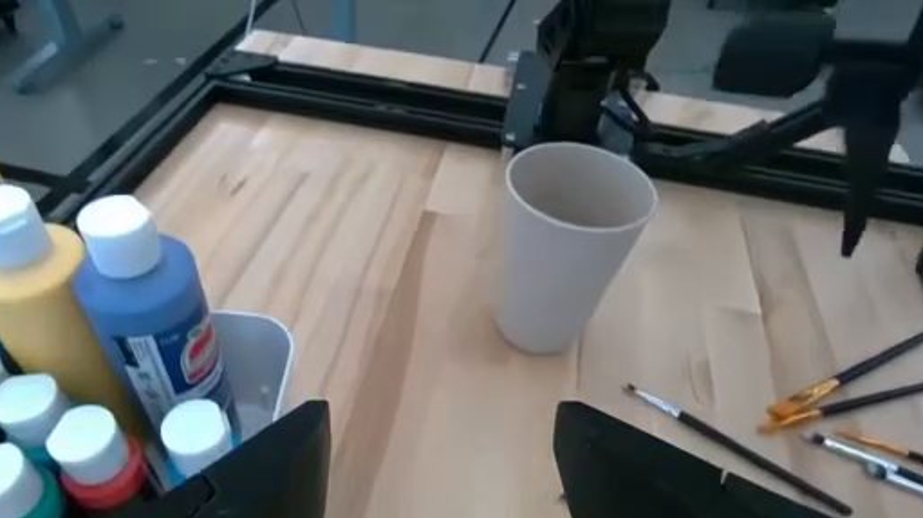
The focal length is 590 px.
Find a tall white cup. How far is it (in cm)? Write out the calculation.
Pixel: (582, 195)
Endpoints: (571, 344), (584, 144)
Span in pixels = √((584 − 571)² + (344 − 144)²) = 200 px
True span ≈ 12.8 cm
Distance from the camera = focal length × true span / span in pixels = 590 × 12.8 / 200 = 37.8 cm
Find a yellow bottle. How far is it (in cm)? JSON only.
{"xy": [24, 259], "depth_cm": 23.4}
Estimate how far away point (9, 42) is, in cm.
245.0
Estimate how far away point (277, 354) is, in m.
0.308
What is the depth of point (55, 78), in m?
2.294
